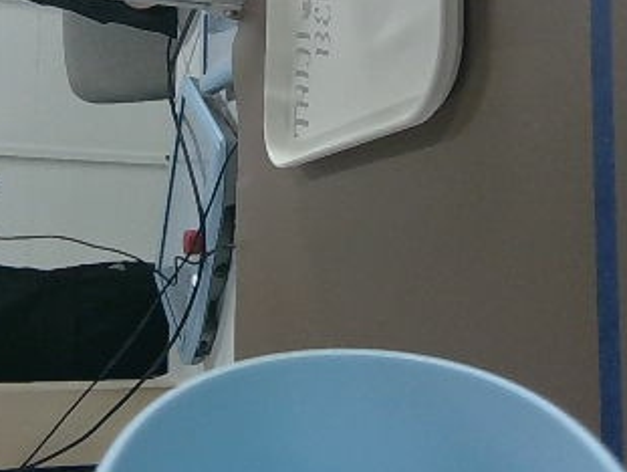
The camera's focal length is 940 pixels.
line length the surface at x=301, y=5 to the surface at x=569, y=317 ... 30.1 cm.
the surface at x=369, y=378 vs the surface at x=488, y=33 farther ... The surface at x=488, y=33.
the surface at x=301, y=5 depth ... 54.6 cm.
farther from lens, the surface at x=569, y=317 or the surface at x=210, y=89 ... The surface at x=210, y=89.
less depth (the surface at x=119, y=71 vs the surface at x=218, y=339) ... The surface at x=218, y=339.
